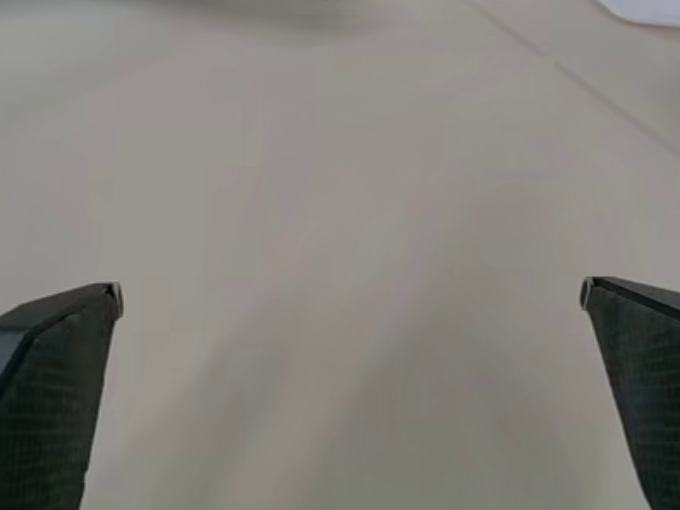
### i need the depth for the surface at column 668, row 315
It's about 8.2 centimetres away.

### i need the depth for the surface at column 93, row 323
It's about 9.1 centimetres away.

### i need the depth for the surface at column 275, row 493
It's about 16.4 centimetres away.

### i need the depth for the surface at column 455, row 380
It's about 19.9 centimetres away.

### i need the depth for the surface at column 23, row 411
It's about 6.9 centimetres away.

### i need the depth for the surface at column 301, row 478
It's about 16.8 centimetres away.

